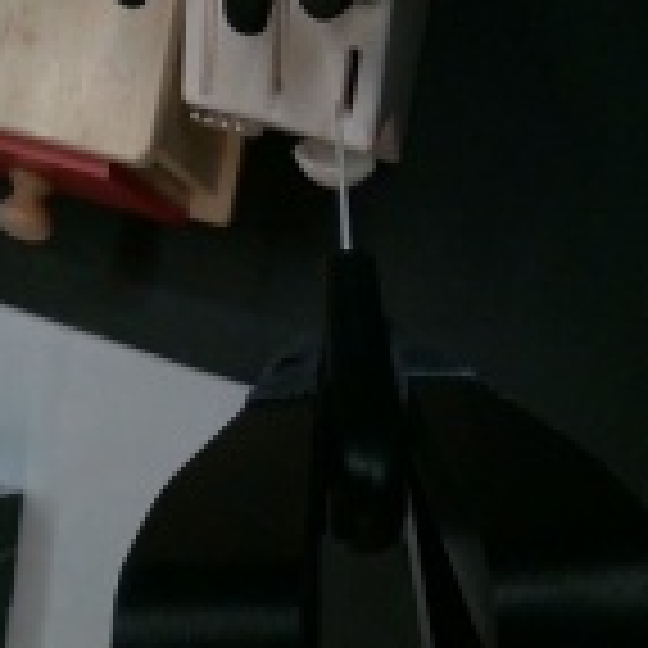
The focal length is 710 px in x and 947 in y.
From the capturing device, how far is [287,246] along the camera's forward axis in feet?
1.139

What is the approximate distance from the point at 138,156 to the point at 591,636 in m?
0.204

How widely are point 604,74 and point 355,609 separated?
0.220m

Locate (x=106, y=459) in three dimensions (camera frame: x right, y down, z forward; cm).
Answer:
(-10.7, 5.0, 35.3)

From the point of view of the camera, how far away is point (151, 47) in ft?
0.797

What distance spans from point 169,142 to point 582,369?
0.645 feet

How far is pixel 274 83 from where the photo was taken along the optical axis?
0.238 metres

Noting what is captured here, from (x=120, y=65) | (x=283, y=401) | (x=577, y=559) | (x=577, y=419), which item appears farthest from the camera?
(x=577, y=419)

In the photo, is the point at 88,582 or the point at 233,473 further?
the point at 88,582

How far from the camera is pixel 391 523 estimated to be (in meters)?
0.106

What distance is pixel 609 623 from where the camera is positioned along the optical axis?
0.236ft

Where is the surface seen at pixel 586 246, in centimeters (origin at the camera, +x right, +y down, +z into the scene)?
(12.1, -2.7, 32.6)

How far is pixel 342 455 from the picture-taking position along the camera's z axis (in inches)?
4.16

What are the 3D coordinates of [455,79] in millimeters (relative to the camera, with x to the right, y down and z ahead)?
(63, -89, 340)

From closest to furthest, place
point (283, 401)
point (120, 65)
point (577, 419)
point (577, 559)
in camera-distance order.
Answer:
point (577, 559), point (283, 401), point (120, 65), point (577, 419)

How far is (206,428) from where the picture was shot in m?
0.347

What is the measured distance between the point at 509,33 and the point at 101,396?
240 mm

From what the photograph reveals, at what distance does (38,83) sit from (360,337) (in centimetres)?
17.6

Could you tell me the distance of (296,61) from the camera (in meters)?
0.235

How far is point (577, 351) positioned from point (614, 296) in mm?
25

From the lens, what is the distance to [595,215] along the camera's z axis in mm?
326

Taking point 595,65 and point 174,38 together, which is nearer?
point 174,38

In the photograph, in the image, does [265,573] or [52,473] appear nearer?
[265,573]
